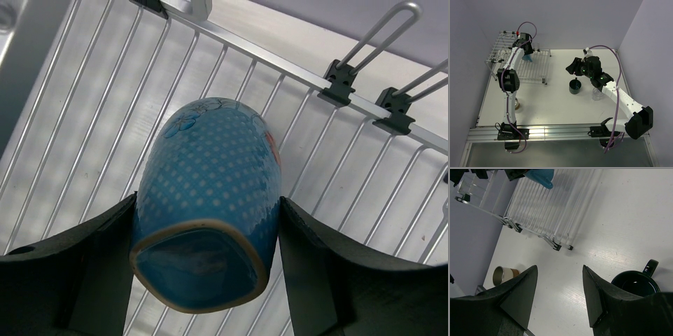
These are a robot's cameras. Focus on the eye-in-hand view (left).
To grasp the light-blue mug at <210, 197>, the gripper must open about 6.2 cm.
In real life, the light-blue mug at <210, 197> is about 10.3 cm long.
Along the camera's viewing axis, the light-blue mug at <210, 197> is 9.7 cm out.
